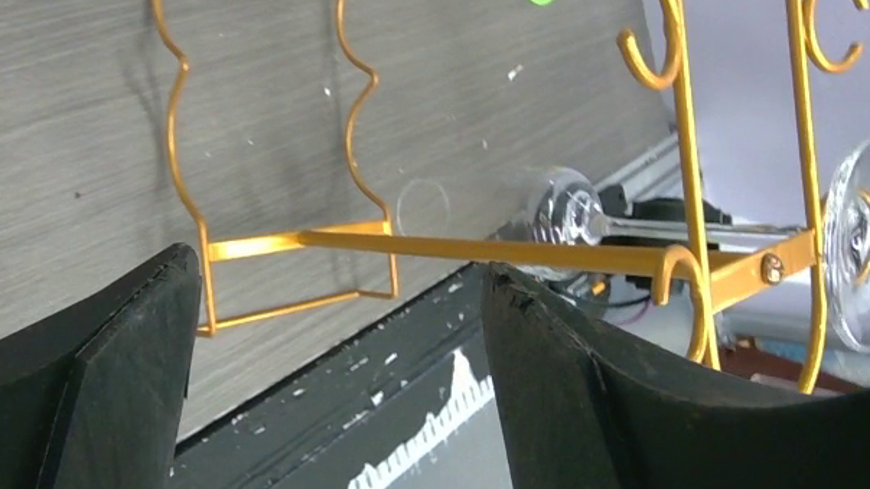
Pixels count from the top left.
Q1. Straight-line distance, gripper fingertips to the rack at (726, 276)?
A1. About 4.4 inches.

